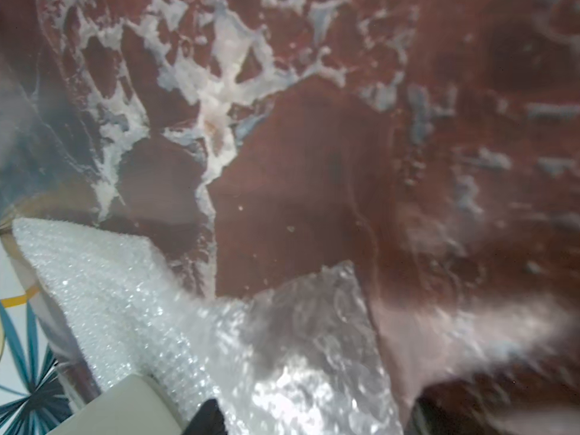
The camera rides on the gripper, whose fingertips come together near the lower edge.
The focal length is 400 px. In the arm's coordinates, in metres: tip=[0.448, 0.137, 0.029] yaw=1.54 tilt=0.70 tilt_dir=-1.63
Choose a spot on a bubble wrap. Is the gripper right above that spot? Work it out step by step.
Bubble wrap: pixel (309, 396)
Spot straight below the gripper: (355, 374)
Gap right in the picture ≈ -0.016 m
Gap up in the picture ≈ -0.021 m
Picture right, in the arm's axes = (cos(yaw), sin(yaw)) = (cos(1.54), sin(1.54)) = (0.031, 1.000)
Picture up, in the arm's axes = (-sin(yaw), cos(yaw)) = (-1.000, 0.031)
Move = gap right × picture right + gap up × picture up = -0.016 × (0.031, 1.000) + (-0.021) × (-1.000, 0.031) = (0.021, -0.017) m
Goal = tip + move = (0.448, 0.137) + (0.021, -0.017) = (0.469, 0.120) m
Distance to move = √(0.021² + (-0.017)²) = 0.027 m
Lined up (within 0.02 m)? 0.027 ≥ 0.02, so no
